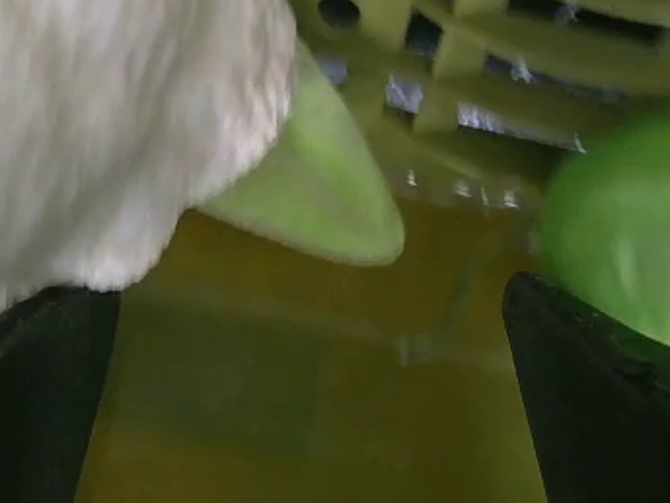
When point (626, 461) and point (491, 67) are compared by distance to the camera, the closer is point (626, 461).
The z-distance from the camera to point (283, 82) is 13.2cm.
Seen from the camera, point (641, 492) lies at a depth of 9.2cm.
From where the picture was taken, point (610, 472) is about 10.1cm away.
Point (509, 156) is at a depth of 19.8cm.
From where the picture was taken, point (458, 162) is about 20.3cm away.
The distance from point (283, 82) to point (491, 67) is 6.7cm.
